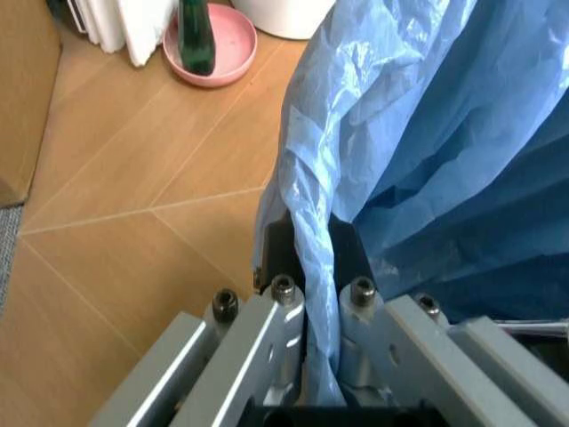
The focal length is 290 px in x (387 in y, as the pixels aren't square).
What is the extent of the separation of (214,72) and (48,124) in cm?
32.6

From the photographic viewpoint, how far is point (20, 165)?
0.452 metres

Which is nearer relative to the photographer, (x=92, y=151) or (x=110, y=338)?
(x=110, y=338)

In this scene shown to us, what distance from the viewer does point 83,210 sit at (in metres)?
0.475

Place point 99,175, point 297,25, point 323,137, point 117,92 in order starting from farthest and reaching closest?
point 297,25 > point 117,92 > point 99,175 > point 323,137

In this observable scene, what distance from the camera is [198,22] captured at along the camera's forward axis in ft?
1.849

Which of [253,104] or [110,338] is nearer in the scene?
[110,338]

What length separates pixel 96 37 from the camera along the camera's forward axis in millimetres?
611

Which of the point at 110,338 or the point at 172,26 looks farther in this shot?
the point at 172,26

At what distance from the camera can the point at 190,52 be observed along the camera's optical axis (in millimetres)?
590

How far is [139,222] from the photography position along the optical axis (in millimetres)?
479

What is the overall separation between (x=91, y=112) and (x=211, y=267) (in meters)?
0.349

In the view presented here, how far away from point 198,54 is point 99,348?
444 mm

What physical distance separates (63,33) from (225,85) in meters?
0.374

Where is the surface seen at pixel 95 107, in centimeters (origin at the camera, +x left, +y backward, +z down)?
(37.1, -56.4, -15.9)

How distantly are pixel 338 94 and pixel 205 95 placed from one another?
0.568 metres

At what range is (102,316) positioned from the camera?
41.5cm

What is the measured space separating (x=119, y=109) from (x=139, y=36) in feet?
0.406

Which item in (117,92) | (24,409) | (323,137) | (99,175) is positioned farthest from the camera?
(117,92)

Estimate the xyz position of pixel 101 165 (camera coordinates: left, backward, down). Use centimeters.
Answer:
(32.6, -51.3, -6.5)

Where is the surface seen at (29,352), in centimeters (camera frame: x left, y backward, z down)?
(34.3, -38.6, 14.1)

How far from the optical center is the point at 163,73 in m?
0.624

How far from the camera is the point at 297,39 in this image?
72.3 centimetres
